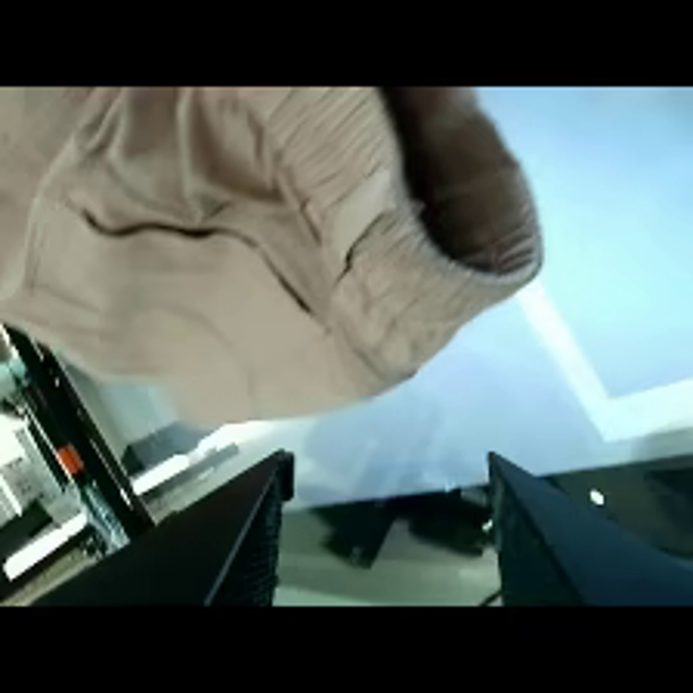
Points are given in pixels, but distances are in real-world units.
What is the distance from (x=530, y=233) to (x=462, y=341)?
54 millimetres

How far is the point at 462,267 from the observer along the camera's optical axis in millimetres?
177

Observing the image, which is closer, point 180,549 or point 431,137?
point 180,549

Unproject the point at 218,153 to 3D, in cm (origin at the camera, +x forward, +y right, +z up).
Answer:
(22.3, -2.6, 7.3)

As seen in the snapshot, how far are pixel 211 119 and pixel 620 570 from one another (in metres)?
0.173

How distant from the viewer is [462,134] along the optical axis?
0.183 metres

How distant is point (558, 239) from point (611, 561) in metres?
0.098

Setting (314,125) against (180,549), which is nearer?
(180,549)

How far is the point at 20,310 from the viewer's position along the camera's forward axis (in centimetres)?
36.4

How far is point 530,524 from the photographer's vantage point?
0.130m

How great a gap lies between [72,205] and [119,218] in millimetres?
20

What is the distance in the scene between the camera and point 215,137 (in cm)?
22.0

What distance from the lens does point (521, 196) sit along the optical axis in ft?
0.583

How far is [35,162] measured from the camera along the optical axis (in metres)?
0.270

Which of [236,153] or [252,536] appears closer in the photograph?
[252,536]

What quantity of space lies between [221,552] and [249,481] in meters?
0.031

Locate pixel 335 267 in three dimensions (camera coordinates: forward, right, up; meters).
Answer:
(0.219, 0.011, 0.036)

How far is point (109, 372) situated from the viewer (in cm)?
43.1

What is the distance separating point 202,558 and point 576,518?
6.7 cm

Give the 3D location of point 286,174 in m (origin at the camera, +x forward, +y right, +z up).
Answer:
(0.212, -0.005, 0.063)

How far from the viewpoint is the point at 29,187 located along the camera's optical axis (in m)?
0.282
